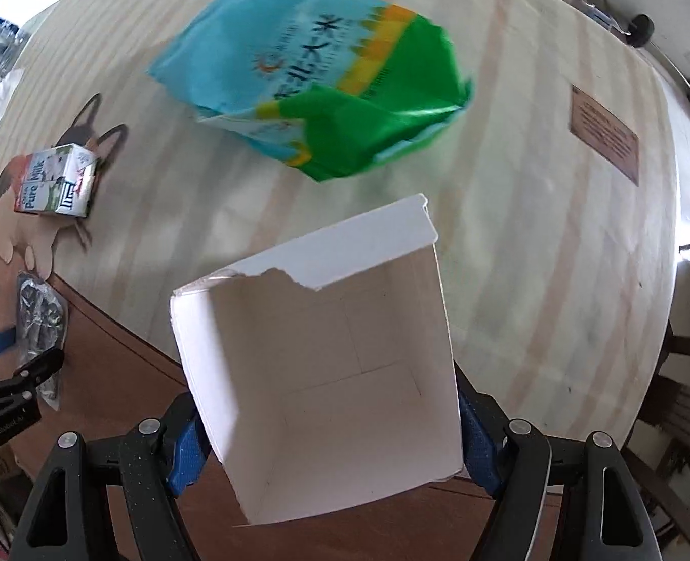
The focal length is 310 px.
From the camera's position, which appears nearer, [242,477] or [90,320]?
[242,477]

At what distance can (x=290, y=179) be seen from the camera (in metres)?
0.175

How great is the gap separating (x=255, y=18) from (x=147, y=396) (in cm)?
24.9

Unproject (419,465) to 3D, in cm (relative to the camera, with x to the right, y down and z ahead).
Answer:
(2.5, 6.0, 8.7)

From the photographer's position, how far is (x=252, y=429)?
0.331 ft

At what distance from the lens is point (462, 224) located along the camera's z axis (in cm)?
16.9

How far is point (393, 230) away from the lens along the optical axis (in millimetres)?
65

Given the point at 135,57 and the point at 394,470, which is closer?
the point at 394,470

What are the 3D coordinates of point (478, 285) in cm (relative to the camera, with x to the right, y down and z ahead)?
(7.7, 0.3, 16.9)

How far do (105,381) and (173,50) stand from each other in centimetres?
24.1

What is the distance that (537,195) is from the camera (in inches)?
6.55

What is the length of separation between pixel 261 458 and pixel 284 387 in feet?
0.192

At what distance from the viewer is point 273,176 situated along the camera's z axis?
0.175 m

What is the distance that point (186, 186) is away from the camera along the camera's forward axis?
178 mm

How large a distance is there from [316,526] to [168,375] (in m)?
0.147

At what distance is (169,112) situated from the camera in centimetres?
17.9

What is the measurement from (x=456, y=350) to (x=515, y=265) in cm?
6.2

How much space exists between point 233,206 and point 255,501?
0.156 metres

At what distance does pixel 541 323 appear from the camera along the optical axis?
165 mm

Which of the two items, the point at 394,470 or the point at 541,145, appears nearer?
the point at 394,470

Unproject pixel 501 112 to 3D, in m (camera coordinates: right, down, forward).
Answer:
(0.105, -0.111, 0.168)
